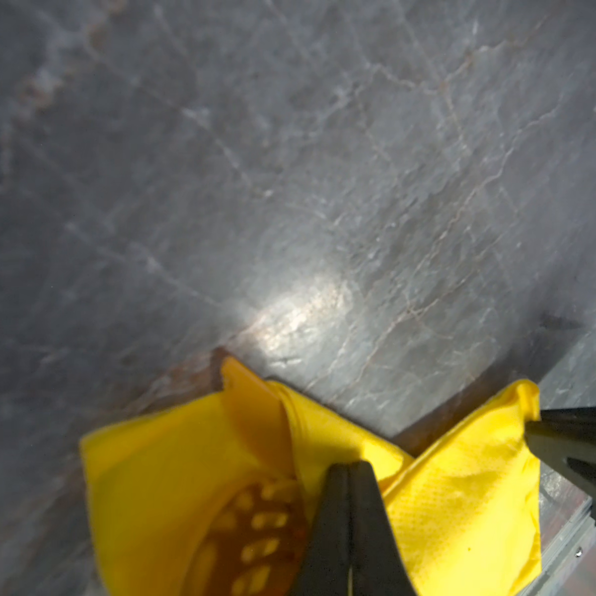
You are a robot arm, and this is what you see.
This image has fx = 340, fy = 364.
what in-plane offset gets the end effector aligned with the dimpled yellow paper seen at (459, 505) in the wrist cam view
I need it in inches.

1.7 inches to the right and 1.3 inches down

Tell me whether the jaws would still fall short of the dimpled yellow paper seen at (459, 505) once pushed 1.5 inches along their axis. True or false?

false

